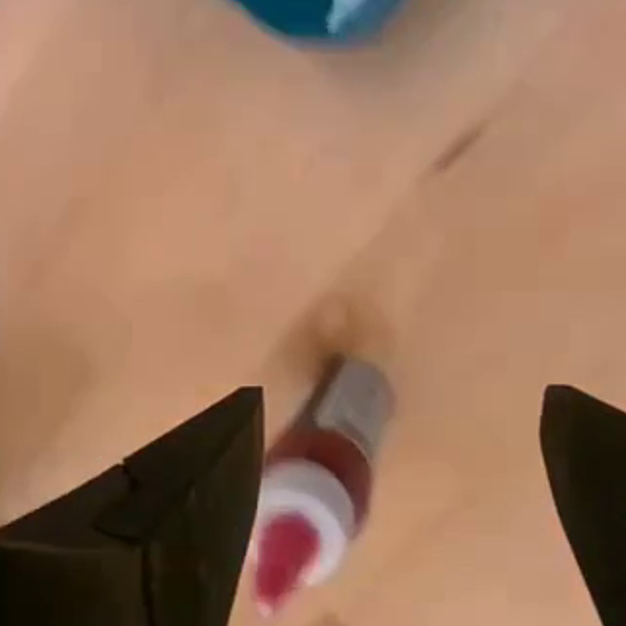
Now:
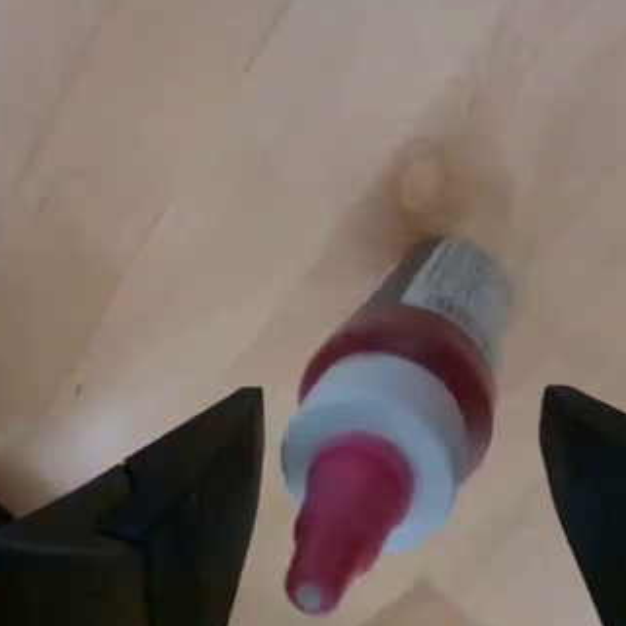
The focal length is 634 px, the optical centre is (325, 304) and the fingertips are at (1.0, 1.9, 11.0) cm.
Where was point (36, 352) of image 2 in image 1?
[18, 429]
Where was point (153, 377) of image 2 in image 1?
[116, 452]
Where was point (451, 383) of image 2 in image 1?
[344, 480]
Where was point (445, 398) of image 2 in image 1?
[340, 492]
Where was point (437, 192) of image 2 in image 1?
[343, 326]
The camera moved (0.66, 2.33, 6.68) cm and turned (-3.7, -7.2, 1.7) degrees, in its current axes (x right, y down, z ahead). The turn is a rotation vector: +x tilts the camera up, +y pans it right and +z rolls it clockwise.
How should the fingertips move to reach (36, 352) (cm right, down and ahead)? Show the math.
Same point in image 1: (18, 429)
Lens distortion: small
Corrected for the turn = (18, 429) rotated by (3.7, 7.2, -1.7) degrees = (117, 389)
Parallax in x = 117 − 36 = 81 px
Pixels from centre = 117 − 325 = -208 px
Depth = (focal length × move right − pixels from centre × move ahead) / parallax = (634 × 0.66 − (-208) × 6.68) / 81 = (418.44 − (-1389.44)) / 81 = 1807.88 / 81 = 22.3 cm
Right of the camera = (x − centre x) × depth / focal length = (36 − 325) × 22.3 / 634 = -10.2 cm
Down from the camera = (y − centre y) × depth / focal length = (352 − 304) × 22.3 / 634 = 1.7 cm
From the fingertips = (right, down, depth) − fingertips = (-10.2, 1.7, 22.3) − (1.0, 1.9, 11.0) = (-11.2, -0.2, 11.3) cm
If I closed now, would that point be between the fingertips? no
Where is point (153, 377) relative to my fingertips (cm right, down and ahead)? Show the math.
Same point in image 1: (116, 452)
Lens distortion: small
Corrected for the turn = (116, 452) rotated by (3.7, 7.2, -1.7) degrees = (207, 410)
Parallax in x = 207 − 153 = 54 px
Pixels from centre = 207 − 325 = -118 px
Depth = (focal length × move right − pixels from centre × move ahead) / parallax = (634 × 0.66 − (-118) × 6.68) / 54 = (418.44 − (-788.24)) / 54 = 1206.68 / 54 = 22.3 cm
Right of the camera = (x − centre x) × depth / focal length = (153 − 325) × 22.3 / 634 = -6.0 cm
Down from the camera = (y − centre y) × depth / focal length = (377 − 304) × 22.3 / 634 = 2.6 cm
From the fingertips = (right, down, depth) − fingertips = (-6.0, 2.6, 22.3) − (1.0, 1.9, 11.0) = (-7.0, 0.7, 11.3) cm
If I closed now, would that point be between the fingertips? no
